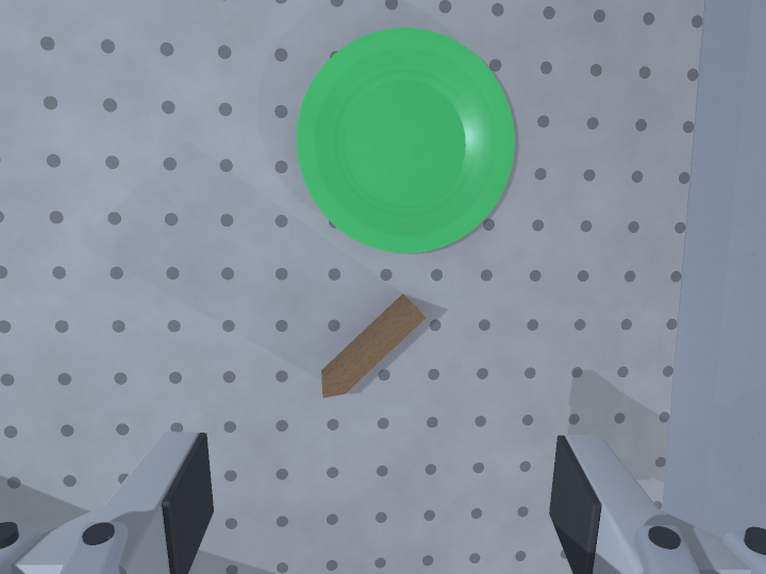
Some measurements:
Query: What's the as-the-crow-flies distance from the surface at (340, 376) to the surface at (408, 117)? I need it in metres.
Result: Approx. 0.235 metres
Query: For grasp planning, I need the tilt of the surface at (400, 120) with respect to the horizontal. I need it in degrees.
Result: Approx. 0 deg
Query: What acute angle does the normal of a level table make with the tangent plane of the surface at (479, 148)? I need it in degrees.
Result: Approx. 69 deg
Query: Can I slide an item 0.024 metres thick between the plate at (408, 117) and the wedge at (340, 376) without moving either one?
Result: Yes
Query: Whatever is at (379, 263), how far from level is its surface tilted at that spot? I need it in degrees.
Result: Approx. 0 deg
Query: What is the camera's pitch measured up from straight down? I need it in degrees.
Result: Approx. 10 deg
